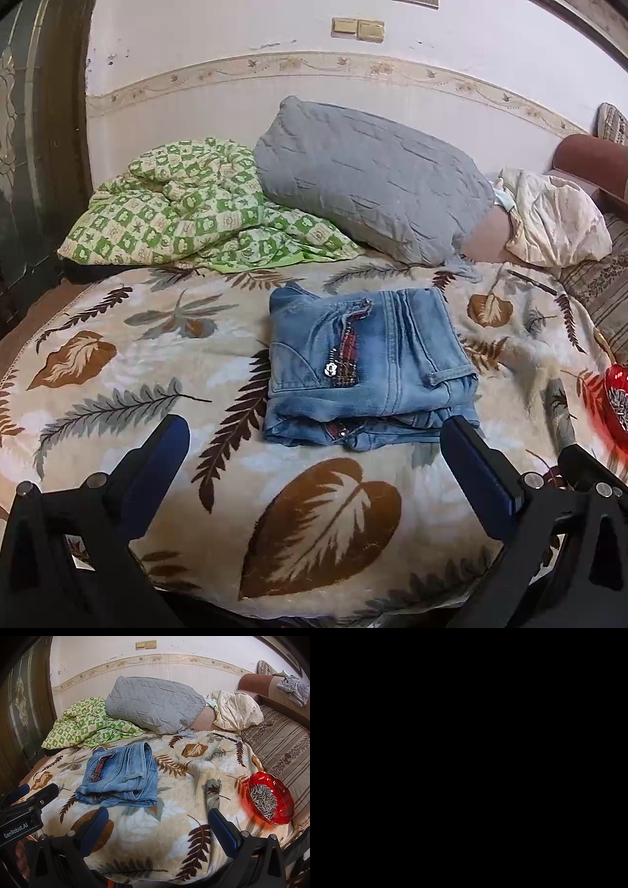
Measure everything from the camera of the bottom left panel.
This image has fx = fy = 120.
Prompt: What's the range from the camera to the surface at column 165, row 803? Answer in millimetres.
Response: The depth is 294 millimetres.

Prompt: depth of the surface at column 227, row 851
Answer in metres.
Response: Its depth is about 0.062 metres.

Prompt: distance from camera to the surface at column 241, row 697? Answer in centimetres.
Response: Around 49.3 centimetres.

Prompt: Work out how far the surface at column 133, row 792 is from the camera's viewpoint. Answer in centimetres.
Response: It's about 25.9 centimetres away.

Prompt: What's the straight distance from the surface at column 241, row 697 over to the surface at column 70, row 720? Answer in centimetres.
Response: Around 114.5 centimetres.

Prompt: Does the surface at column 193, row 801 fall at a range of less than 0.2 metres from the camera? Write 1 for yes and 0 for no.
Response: 0

